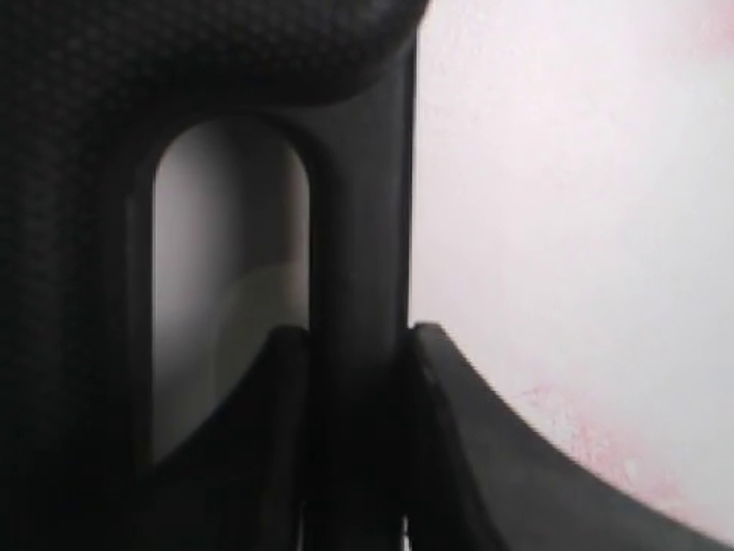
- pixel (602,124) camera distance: 5.4 in
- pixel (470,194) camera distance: 5.3 in
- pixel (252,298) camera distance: 5.2 in
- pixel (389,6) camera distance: 3.1 in
